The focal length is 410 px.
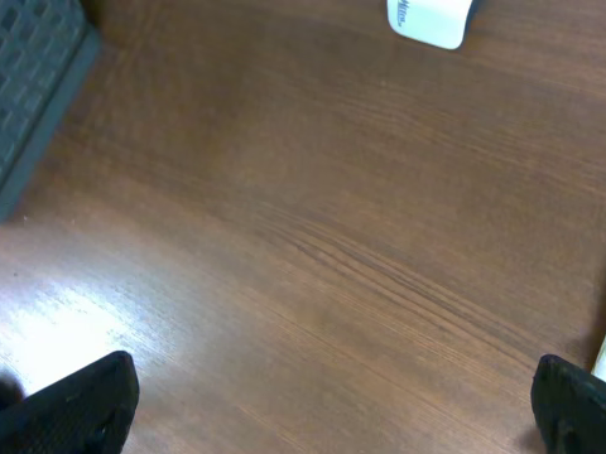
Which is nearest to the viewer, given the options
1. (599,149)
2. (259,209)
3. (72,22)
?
(599,149)

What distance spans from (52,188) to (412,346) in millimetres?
520

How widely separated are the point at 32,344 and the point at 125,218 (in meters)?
0.195

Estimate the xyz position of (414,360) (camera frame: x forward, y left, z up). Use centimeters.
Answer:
(38.7, -10.8, -12.8)

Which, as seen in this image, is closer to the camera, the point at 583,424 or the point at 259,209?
the point at 583,424

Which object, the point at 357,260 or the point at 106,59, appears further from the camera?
the point at 106,59

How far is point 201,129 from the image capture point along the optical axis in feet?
1.751

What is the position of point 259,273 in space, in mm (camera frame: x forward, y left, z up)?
(460, 47, -51)

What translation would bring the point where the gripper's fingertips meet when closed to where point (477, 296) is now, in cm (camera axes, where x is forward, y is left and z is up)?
(28.7, -16.1, -3.3)

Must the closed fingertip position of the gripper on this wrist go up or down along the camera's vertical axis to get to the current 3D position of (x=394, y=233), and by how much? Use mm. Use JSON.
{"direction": "up", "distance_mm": 27}

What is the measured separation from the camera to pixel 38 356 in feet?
1.732

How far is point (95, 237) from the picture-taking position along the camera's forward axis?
54.4cm

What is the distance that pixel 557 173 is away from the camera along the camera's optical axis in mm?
384

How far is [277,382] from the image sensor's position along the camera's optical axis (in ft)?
1.394

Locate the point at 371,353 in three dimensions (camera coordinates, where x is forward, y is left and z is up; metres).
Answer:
(0.401, -0.068, -0.125)

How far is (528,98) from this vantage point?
410 mm

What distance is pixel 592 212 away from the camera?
0.366 m

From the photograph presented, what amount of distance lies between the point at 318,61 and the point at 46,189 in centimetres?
41.4

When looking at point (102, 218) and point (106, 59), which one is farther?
point (106, 59)

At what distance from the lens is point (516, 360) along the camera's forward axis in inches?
14.12

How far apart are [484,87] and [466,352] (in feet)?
0.912

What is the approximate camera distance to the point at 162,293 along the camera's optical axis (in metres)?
0.493

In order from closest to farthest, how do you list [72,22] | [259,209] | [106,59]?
[259,209]
[72,22]
[106,59]

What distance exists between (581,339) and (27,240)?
2.193 feet

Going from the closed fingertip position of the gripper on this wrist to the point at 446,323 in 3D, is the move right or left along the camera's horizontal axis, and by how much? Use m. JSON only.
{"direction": "right", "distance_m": 0.131}

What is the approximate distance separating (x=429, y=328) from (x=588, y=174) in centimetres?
21.5

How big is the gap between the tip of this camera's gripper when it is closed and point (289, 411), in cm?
35.4
